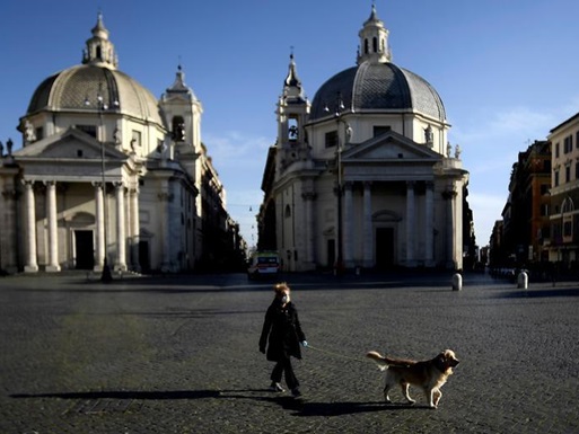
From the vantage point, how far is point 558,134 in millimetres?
53278

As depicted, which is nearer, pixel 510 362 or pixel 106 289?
pixel 510 362

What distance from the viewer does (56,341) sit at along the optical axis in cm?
1153

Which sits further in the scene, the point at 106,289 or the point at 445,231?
the point at 445,231

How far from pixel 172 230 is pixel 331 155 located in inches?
681

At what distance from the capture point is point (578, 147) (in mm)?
48401

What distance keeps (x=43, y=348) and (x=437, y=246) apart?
42.7 meters

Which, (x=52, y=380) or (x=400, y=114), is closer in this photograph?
(x=52, y=380)

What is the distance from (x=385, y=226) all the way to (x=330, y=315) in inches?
1294

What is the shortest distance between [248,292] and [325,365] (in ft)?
52.6

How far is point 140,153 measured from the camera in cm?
5101

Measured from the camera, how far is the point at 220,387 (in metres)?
7.68

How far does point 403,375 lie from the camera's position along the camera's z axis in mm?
6602

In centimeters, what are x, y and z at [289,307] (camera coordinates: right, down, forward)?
(0, 128, 729)

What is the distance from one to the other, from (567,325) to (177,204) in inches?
1671

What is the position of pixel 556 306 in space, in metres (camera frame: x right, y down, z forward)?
(8.91, 2.97, 17.20)

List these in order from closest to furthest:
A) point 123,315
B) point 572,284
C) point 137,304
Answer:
point 123,315, point 137,304, point 572,284

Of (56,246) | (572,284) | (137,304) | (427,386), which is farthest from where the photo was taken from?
(56,246)

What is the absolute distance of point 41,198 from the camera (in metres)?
44.4

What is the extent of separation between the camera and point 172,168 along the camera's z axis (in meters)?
50.0

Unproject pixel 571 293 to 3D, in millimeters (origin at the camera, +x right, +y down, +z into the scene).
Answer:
(11875, 3230, 21742)

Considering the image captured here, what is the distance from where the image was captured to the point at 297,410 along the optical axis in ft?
21.6

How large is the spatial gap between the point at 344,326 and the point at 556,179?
48.6m
